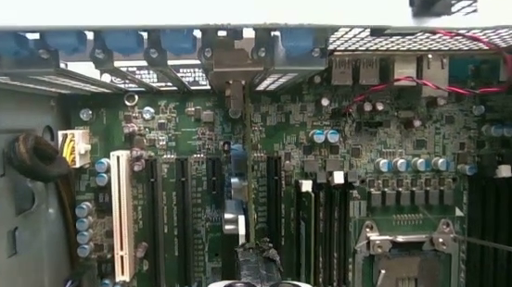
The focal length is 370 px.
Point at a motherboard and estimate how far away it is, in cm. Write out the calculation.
Location: (345, 175)
Opposite edges: (76, 182), (466, 191)
Span in pixels = √((466 - 76)² + (191 - 182)²) = 390 px
Physical span ≈ 27.3 cm
Distance from the camera = focal length × physical span / span in pixels = 370 × 27.3 / 390 = 25.9 cm
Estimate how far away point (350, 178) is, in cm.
23.8
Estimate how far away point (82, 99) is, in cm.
24.3
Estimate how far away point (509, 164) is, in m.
0.253
